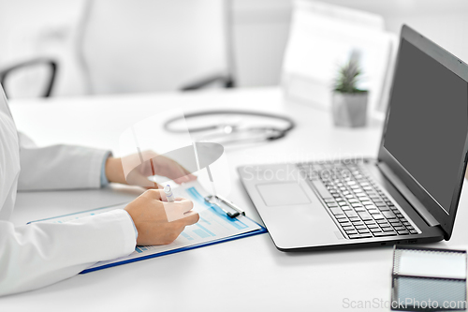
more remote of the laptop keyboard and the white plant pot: The white plant pot.
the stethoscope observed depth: 1406 millimeters.
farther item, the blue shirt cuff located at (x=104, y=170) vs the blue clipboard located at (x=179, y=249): The blue shirt cuff.
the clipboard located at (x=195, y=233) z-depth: 980 millimeters.
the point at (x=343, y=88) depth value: 1413 millimeters.
